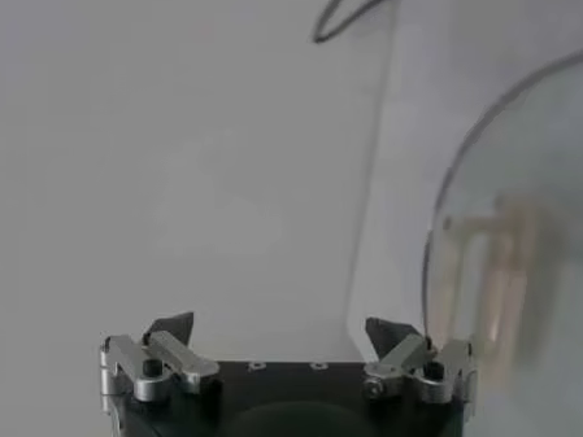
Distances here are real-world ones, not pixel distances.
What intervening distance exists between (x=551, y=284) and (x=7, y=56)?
1.917 ft

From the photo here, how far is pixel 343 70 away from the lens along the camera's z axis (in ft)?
1.813

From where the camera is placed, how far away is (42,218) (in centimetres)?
53.2

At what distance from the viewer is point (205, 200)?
1.849 feet

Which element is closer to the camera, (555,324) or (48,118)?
(555,324)

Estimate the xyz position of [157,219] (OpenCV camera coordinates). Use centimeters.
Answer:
(-17.9, 0.2, 55.9)

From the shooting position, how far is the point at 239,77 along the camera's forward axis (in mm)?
532

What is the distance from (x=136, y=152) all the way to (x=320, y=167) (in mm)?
240

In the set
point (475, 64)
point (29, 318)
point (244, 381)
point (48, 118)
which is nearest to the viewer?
point (244, 381)

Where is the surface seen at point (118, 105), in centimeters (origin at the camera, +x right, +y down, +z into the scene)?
(-21.5, -14.0, 51.5)

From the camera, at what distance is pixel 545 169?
0.929 ft

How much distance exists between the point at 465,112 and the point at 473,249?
0.152 m

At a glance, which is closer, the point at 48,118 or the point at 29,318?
the point at 48,118

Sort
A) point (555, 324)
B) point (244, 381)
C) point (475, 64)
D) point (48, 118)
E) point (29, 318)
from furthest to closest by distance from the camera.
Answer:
point (29, 318) → point (48, 118) → point (475, 64) → point (555, 324) → point (244, 381)

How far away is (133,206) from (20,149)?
0.154 m

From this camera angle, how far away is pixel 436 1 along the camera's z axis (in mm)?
448

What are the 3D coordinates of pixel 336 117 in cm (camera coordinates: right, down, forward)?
(5.8, -13.2, 56.6)

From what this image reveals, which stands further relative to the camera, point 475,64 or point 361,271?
point 361,271

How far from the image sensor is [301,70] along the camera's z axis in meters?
0.544

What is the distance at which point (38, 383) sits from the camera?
1.918 ft

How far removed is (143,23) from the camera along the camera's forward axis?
0.496 m

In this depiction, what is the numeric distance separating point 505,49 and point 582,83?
0.294 ft

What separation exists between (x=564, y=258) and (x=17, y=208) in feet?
1.894
